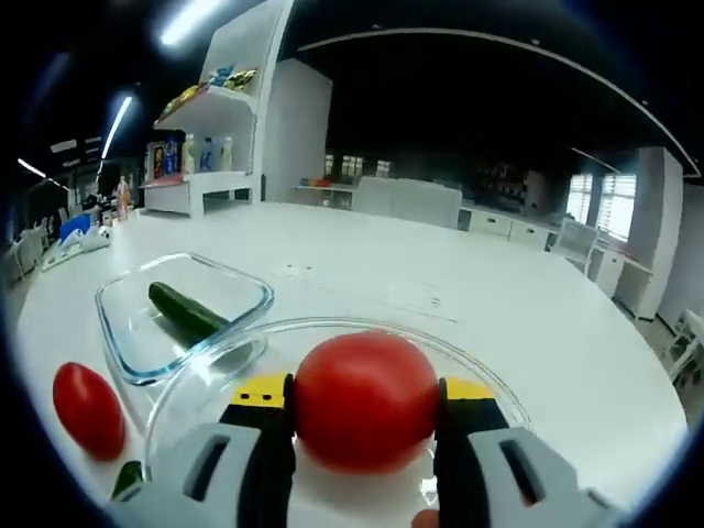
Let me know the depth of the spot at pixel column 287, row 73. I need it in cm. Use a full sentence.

Along the camera's viewing axis, the spot at pixel column 287, row 73 is 208.1 cm out.

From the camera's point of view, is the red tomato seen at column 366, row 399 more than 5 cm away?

yes

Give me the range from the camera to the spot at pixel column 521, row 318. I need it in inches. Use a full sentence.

In this image, the depth of the spot at pixel column 521, row 318 is roughly 10.8 in.

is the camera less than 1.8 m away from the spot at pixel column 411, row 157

no

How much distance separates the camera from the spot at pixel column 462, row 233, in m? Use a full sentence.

From the lens, the spot at pixel column 462, row 233 is about 0.786 m away.

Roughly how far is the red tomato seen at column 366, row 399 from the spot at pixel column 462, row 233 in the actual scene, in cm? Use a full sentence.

Measured in 3D, the distance from the red tomato seen at column 366, row 399 to the spot at pixel column 462, row 233 is 81.5 cm.

